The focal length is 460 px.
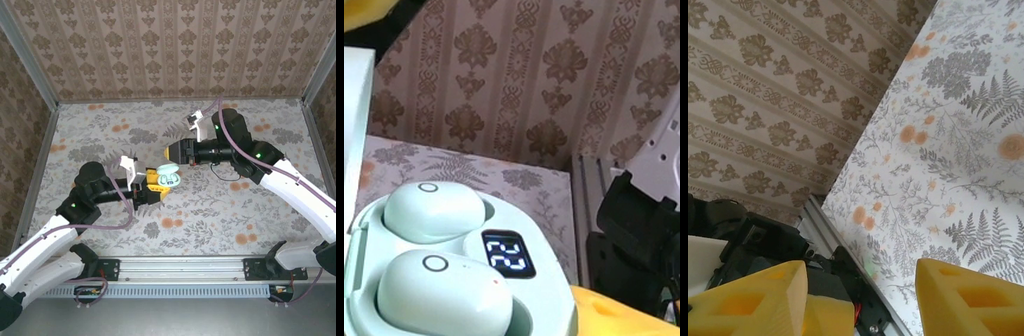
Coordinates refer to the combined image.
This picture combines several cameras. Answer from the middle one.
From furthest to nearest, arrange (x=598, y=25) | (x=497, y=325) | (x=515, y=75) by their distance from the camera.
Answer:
(x=515, y=75)
(x=598, y=25)
(x=497, y=325)

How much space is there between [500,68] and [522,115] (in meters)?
0.09

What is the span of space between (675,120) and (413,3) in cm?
33.1

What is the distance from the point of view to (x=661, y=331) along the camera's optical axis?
0.244 feet

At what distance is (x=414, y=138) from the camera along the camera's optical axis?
0.81 m

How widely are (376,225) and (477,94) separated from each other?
0.68m

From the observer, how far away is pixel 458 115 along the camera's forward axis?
78.1 cm

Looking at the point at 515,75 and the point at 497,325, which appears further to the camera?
the point at 515,75

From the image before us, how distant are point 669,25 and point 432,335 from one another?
0.70 meters

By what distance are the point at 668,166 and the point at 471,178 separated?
0.33 meters

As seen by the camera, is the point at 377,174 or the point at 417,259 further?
the point at 377,174

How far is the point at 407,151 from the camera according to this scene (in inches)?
28.19

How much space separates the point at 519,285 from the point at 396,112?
74.5cm

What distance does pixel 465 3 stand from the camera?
68.5cm

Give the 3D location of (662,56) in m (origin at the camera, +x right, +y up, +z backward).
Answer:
(0.220, 0.166, -0.711)

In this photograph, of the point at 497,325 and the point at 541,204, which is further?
the point at 541,204

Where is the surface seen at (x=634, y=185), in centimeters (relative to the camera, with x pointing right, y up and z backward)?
(11.1, -1.6, -44.9)

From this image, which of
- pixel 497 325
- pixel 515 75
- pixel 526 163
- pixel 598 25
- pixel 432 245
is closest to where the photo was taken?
pixel 497 325

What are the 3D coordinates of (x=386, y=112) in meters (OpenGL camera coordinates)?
(-0.221, 0.098, -0.788)

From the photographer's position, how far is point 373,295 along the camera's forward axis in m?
0.07

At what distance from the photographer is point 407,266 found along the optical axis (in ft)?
0.23

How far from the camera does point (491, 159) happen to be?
0.74 m

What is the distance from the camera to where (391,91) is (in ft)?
2.52
